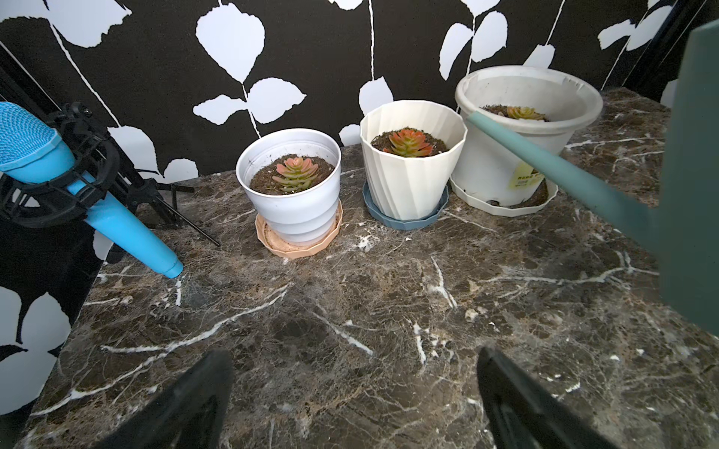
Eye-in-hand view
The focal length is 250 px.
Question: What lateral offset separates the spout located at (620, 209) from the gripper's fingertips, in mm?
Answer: 205 mm to the right

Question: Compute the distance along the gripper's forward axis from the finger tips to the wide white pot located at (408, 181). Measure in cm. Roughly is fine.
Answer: 24 cm

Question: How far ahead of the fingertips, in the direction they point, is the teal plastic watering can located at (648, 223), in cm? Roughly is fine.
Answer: 10 cm

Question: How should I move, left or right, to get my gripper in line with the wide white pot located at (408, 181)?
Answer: right

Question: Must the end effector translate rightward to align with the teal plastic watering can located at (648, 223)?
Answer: yes

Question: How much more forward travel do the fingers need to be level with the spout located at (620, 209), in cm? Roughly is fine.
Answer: 11 cm

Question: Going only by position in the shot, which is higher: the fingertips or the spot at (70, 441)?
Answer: the fingertips

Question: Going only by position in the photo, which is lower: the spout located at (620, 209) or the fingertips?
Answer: the fingertips

